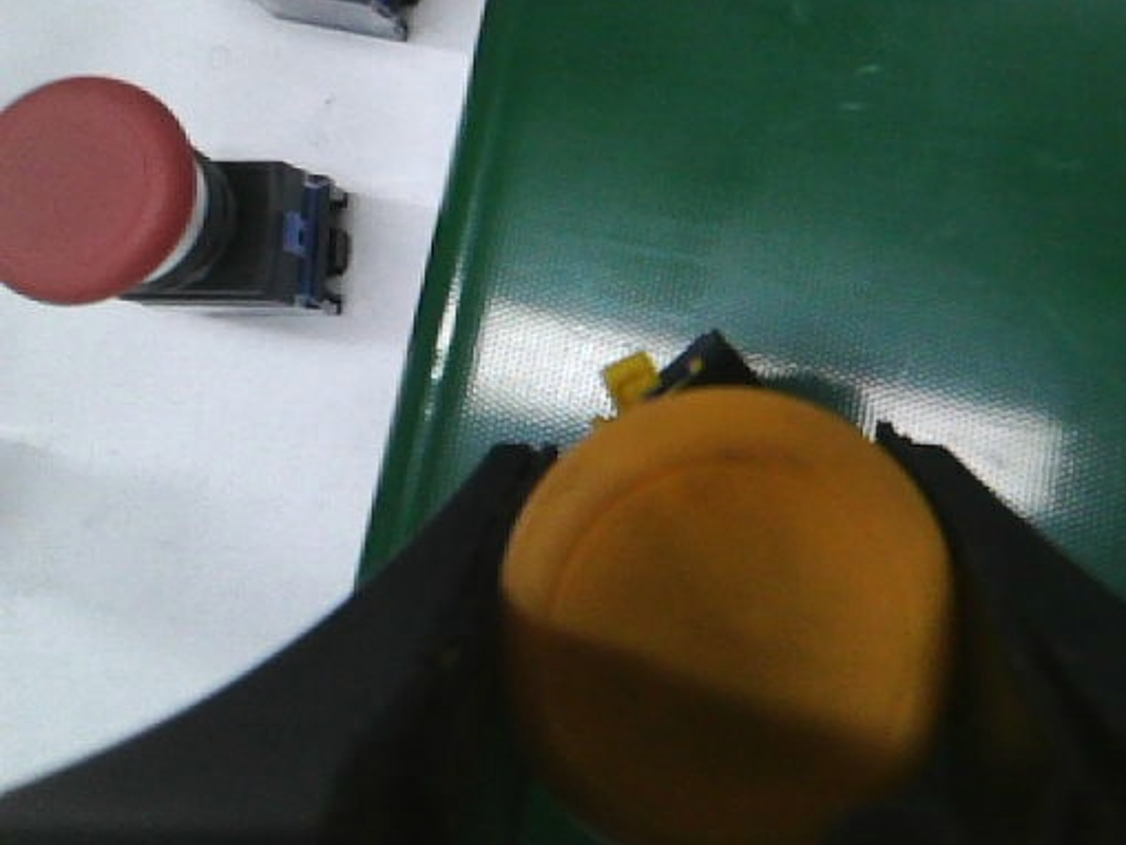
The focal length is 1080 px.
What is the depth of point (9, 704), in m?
0.238
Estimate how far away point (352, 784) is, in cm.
6.2
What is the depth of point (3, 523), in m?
0.243
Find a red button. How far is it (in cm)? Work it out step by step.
Location: (96, 155)
Opposite edges: (98, 78), (98, 299)
Size in pixels = 299 - 78 = 221 px
Physical size ≈ 3.6 cm
Distance = focal length × physical size / size in pixels = 1080 × 3.6 / 221 = 17.6 cm
